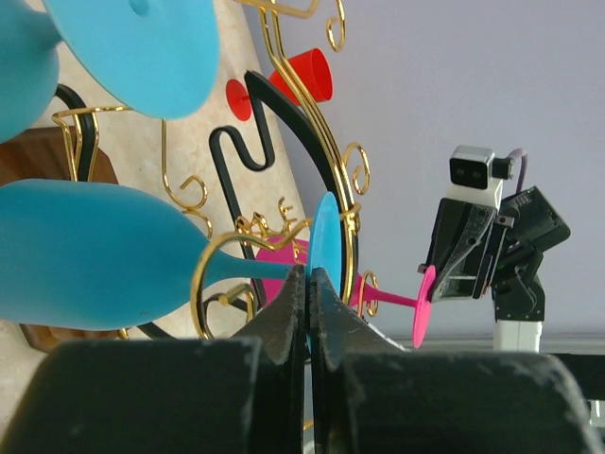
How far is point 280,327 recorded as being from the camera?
8.5cm

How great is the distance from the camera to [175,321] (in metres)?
0.467

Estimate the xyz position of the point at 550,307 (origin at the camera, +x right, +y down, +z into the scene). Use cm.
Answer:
(52.0, 17.2, 78.1)

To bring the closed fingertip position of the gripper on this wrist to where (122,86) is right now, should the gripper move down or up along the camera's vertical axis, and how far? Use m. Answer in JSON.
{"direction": "up", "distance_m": 0.061}

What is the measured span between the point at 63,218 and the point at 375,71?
2.253 ft

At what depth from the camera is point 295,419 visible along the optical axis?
0.064 m

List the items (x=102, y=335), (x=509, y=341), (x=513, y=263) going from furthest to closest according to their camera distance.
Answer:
(x=509, y=341), (x=513, y=263), (x=102, y=335)

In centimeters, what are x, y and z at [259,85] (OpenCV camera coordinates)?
(-2.9, -8.6, 22.2)

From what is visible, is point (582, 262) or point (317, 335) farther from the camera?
point (582, 262)

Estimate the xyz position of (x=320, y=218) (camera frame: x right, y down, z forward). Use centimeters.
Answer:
(0.6, -0.4, 15.1)

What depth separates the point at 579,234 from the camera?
70.7 cm

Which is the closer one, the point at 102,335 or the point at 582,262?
the point at 102,335

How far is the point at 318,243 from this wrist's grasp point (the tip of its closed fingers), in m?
0.014

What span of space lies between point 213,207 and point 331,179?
0.373 m

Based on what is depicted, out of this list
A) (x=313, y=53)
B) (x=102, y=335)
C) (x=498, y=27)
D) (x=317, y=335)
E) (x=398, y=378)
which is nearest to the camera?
(x=398, y=378)

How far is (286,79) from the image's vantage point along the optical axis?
0.217 metres

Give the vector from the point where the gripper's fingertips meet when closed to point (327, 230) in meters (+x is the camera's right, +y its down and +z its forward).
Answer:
(0.008, -0.018, 0.014)

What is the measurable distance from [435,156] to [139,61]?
0.716 m

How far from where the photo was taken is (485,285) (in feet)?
1.309

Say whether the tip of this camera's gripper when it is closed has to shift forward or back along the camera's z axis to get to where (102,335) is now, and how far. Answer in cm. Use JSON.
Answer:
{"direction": "forward", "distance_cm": 19.1}

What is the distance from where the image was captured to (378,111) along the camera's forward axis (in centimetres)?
75.7

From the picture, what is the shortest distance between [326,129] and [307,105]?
0.059ft

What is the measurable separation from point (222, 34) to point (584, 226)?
0.764 meters

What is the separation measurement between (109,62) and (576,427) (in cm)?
12.5

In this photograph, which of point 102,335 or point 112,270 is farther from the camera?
point 102,335

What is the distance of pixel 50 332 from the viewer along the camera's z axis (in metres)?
0.322

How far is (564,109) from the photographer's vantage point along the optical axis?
0.642m
